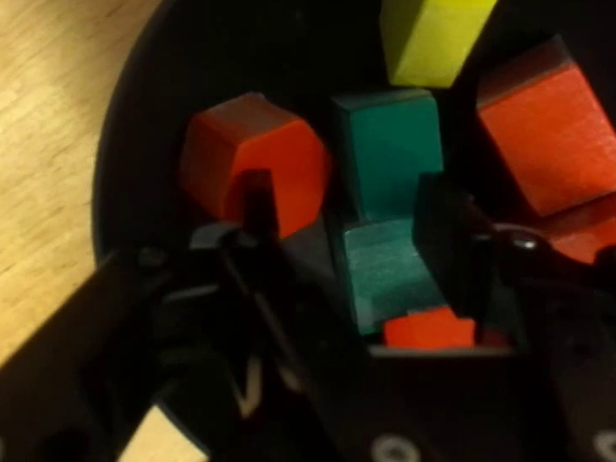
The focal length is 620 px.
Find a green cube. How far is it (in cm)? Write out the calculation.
Pixel: (390, 130)
Edges: (385, 92), (397, 218)
Span in the image = sqrt((397 - 385)**2 + (218 - 92)**2) = 127 px
True span ~ 3.6 cm
Depth = focal length * true span / span in the image = 620 * 3.6 / 127 = 17.6 cm
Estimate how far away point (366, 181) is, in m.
0.173
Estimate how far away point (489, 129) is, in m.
0.169
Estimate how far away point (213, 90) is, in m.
0.184
